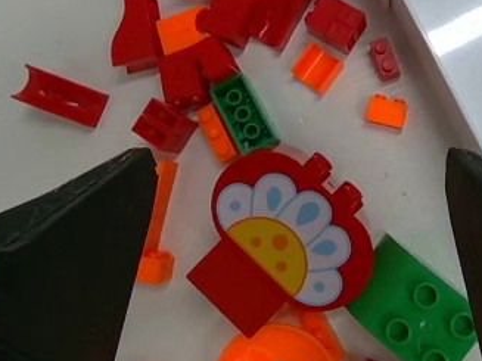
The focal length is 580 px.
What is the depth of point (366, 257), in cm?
19.8
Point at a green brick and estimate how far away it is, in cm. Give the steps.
Location: (407, 307)
Edge pixels: (387, 343), (440, 278)
Size in pixels = √((440 − 387)² + (343 − 278)²) = 84 px
Physical size ≈ 2.9 cm
Depth = focal length × physical size / size in pixels = 580 × 2.9 / 84 = 20.0 cm
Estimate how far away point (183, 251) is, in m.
0.238
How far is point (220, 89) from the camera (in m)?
0.238
